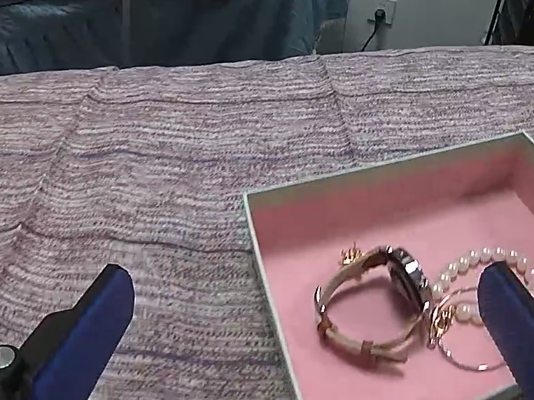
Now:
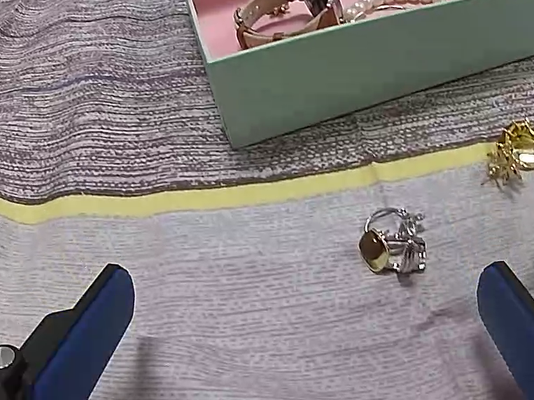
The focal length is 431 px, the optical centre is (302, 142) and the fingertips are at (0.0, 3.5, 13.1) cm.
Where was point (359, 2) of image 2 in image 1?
[444, 272]
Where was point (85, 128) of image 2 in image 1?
out of view
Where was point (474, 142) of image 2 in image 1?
out of view
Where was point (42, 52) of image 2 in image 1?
[79, 283]
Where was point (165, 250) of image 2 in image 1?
out of view
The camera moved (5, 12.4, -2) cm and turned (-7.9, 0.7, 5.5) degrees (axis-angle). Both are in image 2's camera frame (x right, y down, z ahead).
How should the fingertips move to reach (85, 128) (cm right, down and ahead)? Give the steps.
In image 1: out of view, so can't triangulate
Estimated depth ≈ 19.6 cm
Right of the camera ≈ -10.9 cm
Down from the camera ≈ -0.7 cm
From the fingertips = (right, down, depth) − fingertips = (-10.9, -0.7, 19.6) − (0.0, 3.5, 13.1) = (-10.9, -4.2, 6.5) cm
Would the fingertips close on that exact spot? no
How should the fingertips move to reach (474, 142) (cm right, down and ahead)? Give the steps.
In image 1: out of view, so can't triangulate
Estimated depth ≈ 18.4 cm
Right of the camera ≈ 7.8 cm
Down from the camera ≈ 0.0 cm
From the fingertips = (right, down, depth) − fingertips = (7.8, 0.0, 18.4) − (0.0, 3.5, 13.1) = (7.8, -3.5, 5.3) cm
Would the fingertips close on that exact spot? no
